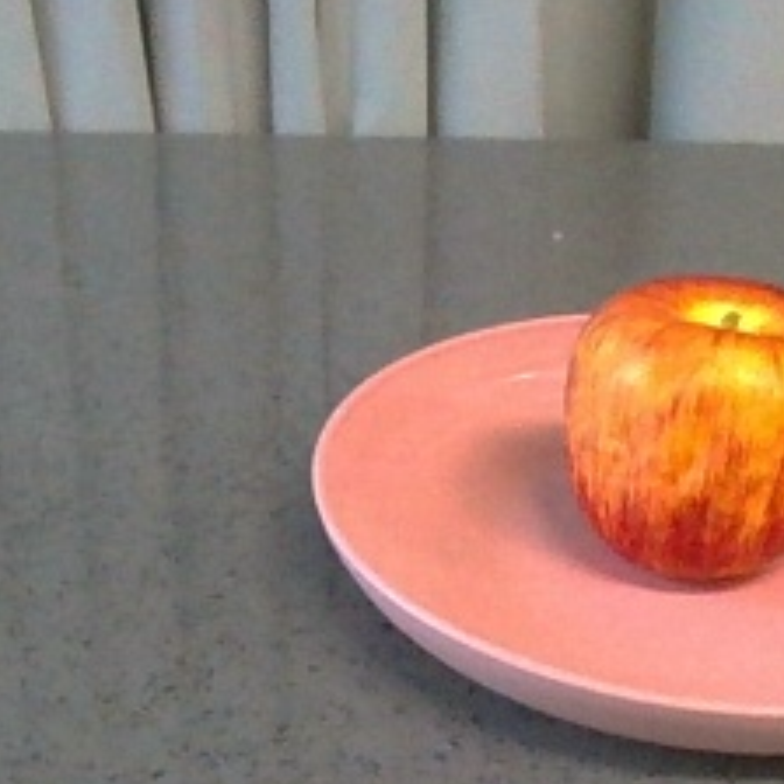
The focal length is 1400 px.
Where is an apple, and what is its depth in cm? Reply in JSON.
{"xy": [712, 393], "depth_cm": 30.0}
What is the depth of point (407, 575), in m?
0.326
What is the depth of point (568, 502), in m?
0.371
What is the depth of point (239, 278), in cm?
53.8
